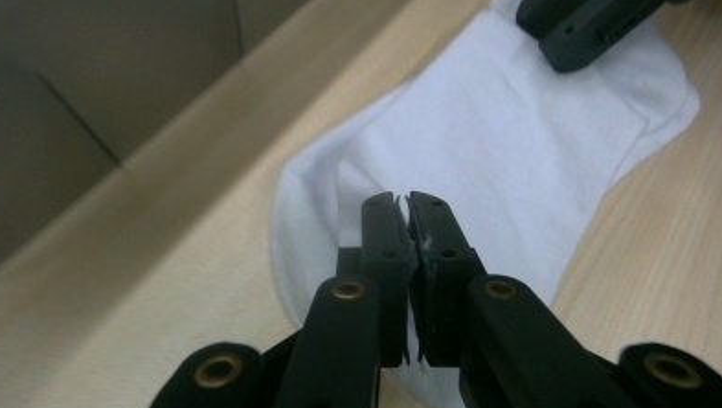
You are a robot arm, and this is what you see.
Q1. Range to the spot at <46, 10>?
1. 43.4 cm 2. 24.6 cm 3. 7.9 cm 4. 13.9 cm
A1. 3.

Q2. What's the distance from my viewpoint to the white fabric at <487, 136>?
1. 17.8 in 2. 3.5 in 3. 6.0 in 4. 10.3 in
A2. 3.

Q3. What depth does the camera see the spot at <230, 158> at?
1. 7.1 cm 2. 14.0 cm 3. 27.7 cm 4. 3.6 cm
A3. 2.

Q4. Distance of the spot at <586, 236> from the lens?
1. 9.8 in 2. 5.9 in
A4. 2.

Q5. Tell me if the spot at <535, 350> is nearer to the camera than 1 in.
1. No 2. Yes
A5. 1.

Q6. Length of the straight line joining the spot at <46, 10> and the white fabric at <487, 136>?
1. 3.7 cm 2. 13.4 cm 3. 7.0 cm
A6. 2.

